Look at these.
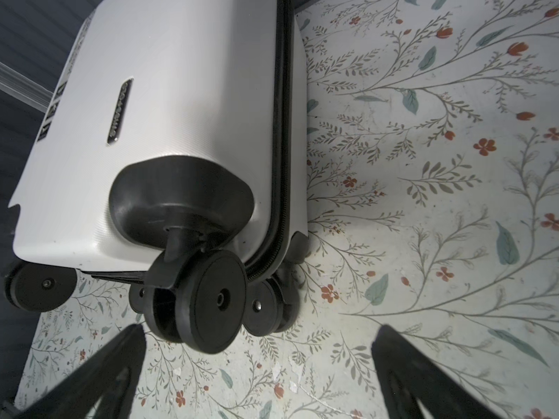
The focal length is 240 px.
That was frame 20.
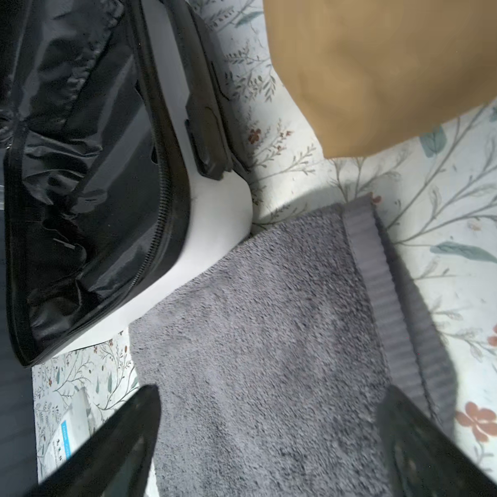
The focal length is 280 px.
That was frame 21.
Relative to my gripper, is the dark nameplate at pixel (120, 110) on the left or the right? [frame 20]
Left

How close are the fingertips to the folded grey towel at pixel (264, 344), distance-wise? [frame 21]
112 mm

